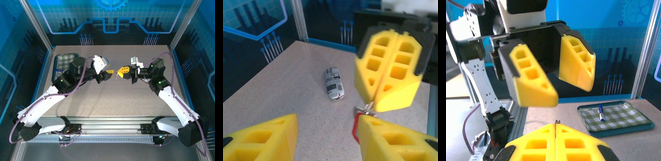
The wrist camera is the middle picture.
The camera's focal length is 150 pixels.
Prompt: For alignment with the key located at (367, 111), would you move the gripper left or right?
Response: Right, as far as I can tell.

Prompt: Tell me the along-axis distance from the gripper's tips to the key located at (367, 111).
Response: 1.9 cm in the pointing direction.

